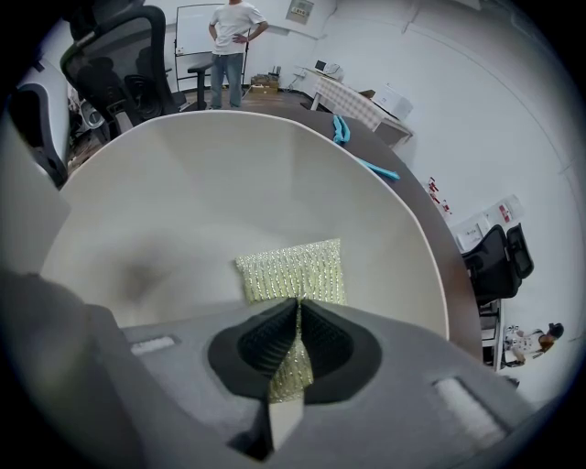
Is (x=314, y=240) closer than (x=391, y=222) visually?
No

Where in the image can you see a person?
(230, 38)

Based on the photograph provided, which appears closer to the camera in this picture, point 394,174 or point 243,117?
point 243,117

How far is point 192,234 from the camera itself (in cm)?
12.1

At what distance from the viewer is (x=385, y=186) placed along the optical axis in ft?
0.311

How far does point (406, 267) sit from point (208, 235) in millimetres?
178

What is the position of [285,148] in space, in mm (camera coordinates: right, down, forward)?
(-9, -71, 111)

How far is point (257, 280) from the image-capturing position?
130 millimetres

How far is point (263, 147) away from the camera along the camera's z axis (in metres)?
0.108

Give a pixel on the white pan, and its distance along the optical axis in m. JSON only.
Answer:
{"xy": [175, 184], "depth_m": 0.103}

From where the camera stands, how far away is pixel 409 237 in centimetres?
9.0

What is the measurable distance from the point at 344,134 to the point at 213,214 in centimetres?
37.0

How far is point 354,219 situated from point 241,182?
4.31 inches

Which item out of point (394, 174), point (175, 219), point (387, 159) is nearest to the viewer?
point (175, 219)

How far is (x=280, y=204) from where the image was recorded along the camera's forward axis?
13.6cm

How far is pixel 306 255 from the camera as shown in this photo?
0.445 ft

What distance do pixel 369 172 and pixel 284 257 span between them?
0.351 feet

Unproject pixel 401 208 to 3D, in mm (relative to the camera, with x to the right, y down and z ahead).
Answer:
(83, -17, 93)

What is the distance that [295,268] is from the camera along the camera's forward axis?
13.2 cm
